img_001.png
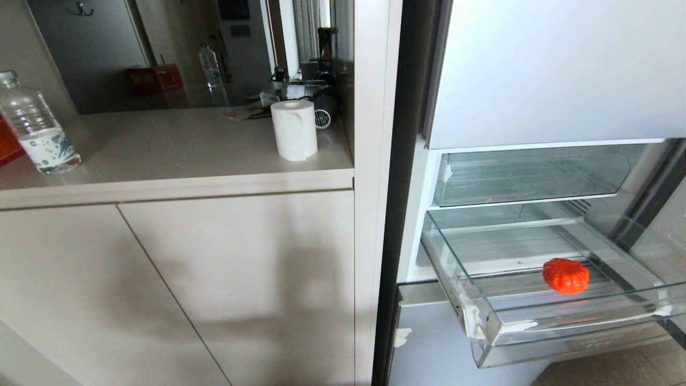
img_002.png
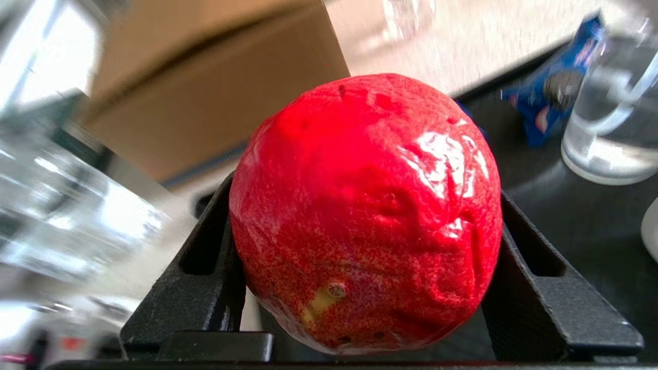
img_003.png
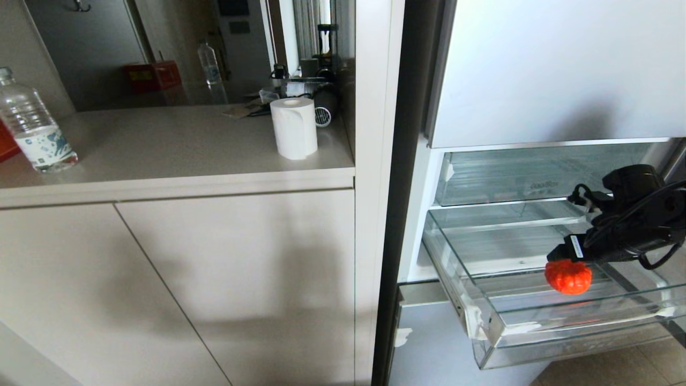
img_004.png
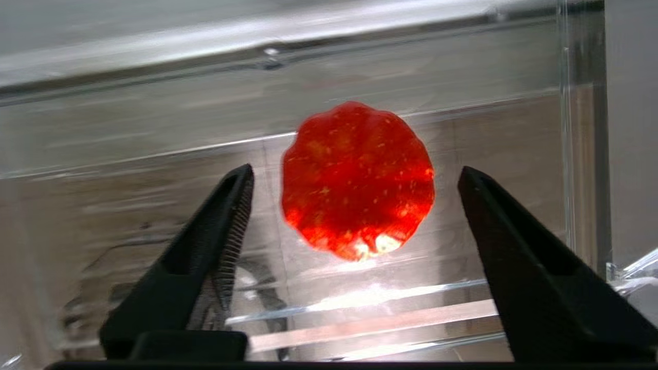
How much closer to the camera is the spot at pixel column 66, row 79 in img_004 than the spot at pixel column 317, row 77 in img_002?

11.2 centimeters

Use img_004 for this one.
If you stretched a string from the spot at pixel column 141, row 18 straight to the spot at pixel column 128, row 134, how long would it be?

9.9 centimeters

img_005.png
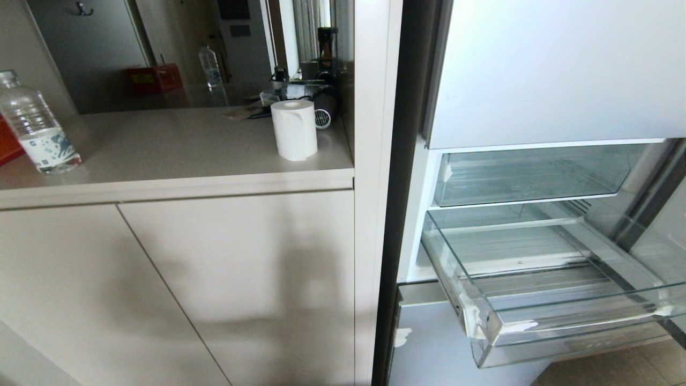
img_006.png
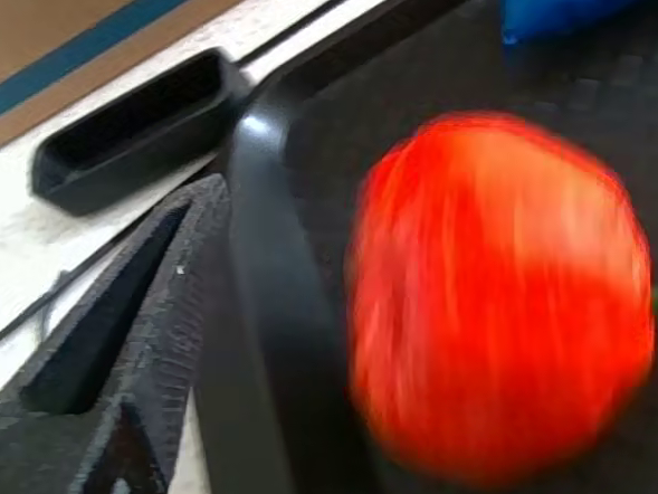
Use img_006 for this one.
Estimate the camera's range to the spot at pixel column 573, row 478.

17.4 centimeters

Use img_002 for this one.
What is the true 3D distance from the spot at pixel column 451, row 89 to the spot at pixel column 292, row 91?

17.6 centimeters

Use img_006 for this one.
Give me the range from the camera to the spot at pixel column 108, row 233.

31.3 centimeters

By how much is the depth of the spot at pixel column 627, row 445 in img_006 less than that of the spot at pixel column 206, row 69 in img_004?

9.7 centimeters

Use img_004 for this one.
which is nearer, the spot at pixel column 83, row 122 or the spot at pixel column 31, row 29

the spot at pixel column 31, row 29

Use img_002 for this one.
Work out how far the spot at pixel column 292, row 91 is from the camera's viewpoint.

37.8 centimeters

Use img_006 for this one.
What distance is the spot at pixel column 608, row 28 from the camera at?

22.5 centimeters

